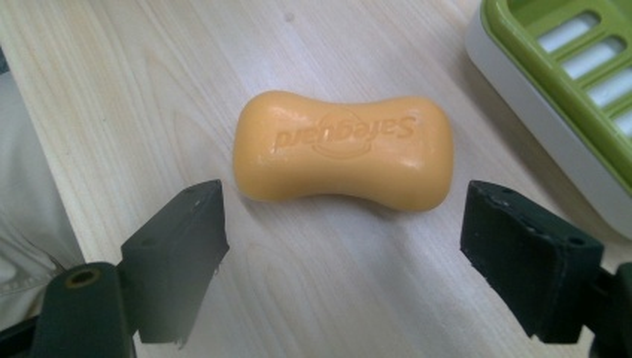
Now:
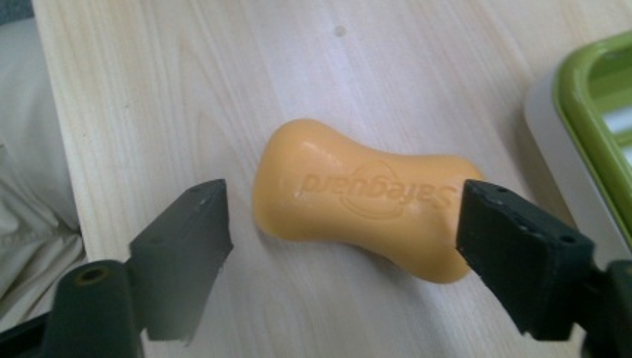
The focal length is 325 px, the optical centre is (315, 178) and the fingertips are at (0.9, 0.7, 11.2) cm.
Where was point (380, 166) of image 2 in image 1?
[343, 112]
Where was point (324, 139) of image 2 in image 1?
[288, 102]
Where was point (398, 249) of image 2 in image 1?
[375, 184]
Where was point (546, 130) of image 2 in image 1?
[487, 59]
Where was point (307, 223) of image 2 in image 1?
[287, 177]
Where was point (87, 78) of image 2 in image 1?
[62, 102]
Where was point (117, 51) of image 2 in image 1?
[87, 73]
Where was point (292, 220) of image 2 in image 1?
[273, 176]
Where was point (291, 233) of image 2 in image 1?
[274, 192]
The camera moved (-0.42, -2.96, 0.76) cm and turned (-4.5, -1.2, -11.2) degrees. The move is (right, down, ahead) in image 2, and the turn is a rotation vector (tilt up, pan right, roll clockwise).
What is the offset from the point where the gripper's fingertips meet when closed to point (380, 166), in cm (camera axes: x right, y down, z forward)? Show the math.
Same point in image 1: (343, 112)
Lens distortion: small
Corrected for the turn = (343, 112) rotated by (4.5, 1.2, 11.2) degrees = (365, 92)
Shift in y = 92 - 166 = -74 px
Pixels from centre = 92 - 178 = -86 px
Depth = (focal length * move down - pixels from centre * move ahead) / shift = (325 * (-2.96) - (-86) * 0.76) / (-74) = (-962 - (-65.36)) / (-74) = -896.64 / (-74) = 12.1 cm
Right of the camera = (x - centre x) * depth / focal length = (380 - 315) * 12.1 / 325 = 2.4 cm
Down from the camera = (y - centre y) * depth / focal length = (166 - 178) * 12.1 / 325 = -0.4 cm
From the fingertips = (right, down, depth) - fingertips = (2.4, -0.4, 12.1) - (0.9, 0.7, 11.2) = (1.5, -1.1, 0.9) cm
If I closed now, would that point be between the fingertips? maybe
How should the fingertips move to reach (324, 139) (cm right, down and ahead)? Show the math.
Same point in image 1: (288, 102)
Lens distortion: small
Corrected for the turn = (288, 102) rotated by (4.5, 1.2, 11.2) degrees = (312, 72)
Shift in y = 72 - 139 = -67 px
Pixels from centre = 72 - 178 = -106 px
Depth = (focal length * move down - pixels from centre * move ahead) / shift = (325 * (-2.96) - (-106) * 0.76) / (-67) = (-962 - (-80.56)) / (-67) = -881.44 / (-67) = 13.2 cm
Right of the camera = (x - centre x) * depth / focal length = (324 - 315) * 13.2 / 325 = 0.4 cm
Down from the camera = (y - centre y) * depth / focal length = (139 - 178) * 13.2 / 325 = -1.6 cm
From the fingertips = (right, down, depth) - fingertips = (0.4, -1.6, 13.2) - (0.9, 0.7, 11.2) = (-0.5, -2.3, 2.0) cm
If I closed now, would that point be between the fingertips? no
